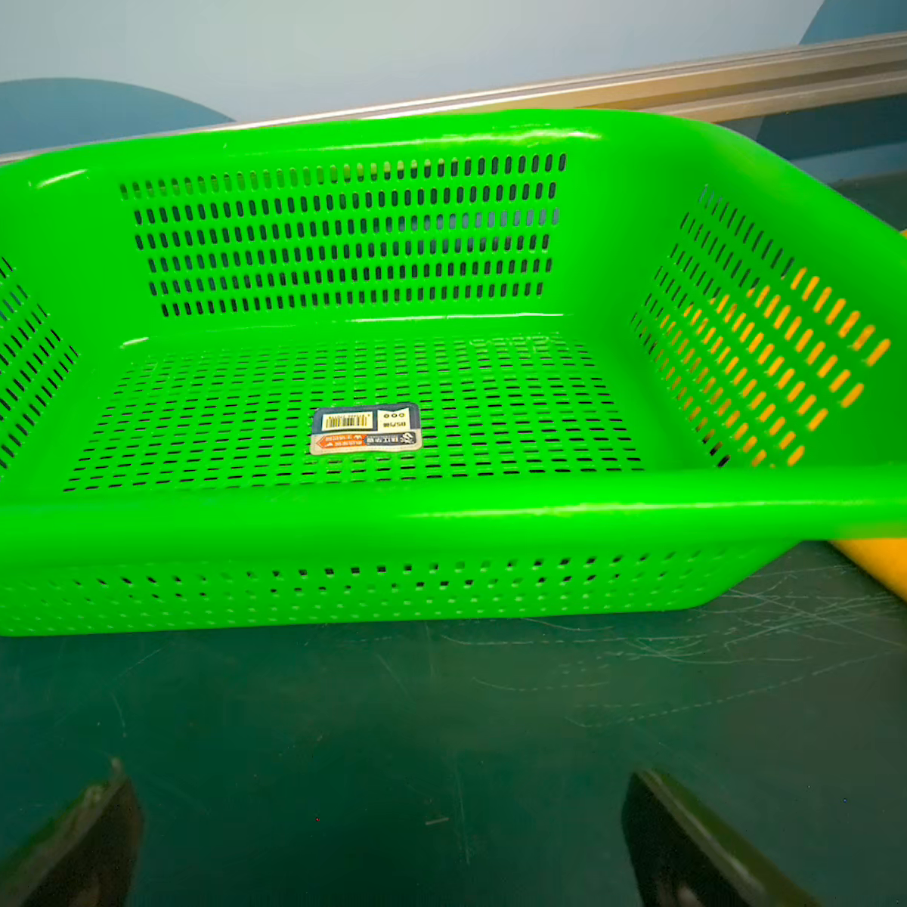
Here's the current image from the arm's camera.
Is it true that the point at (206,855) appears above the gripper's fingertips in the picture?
no
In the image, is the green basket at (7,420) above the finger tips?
yes
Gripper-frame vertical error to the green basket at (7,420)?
up: 0.4 cm
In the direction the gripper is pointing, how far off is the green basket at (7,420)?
15.2 cm
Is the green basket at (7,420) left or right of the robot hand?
left
